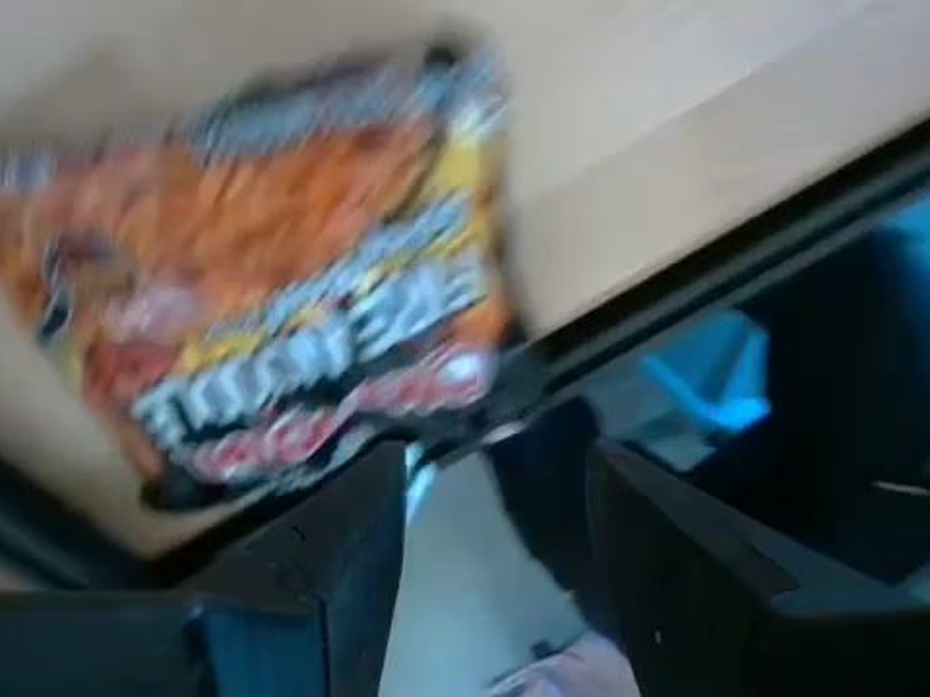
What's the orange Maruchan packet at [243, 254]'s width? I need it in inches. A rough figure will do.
About 5 inches across.

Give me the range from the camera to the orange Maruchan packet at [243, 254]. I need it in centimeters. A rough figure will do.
I'd estimate 15 centimeters.

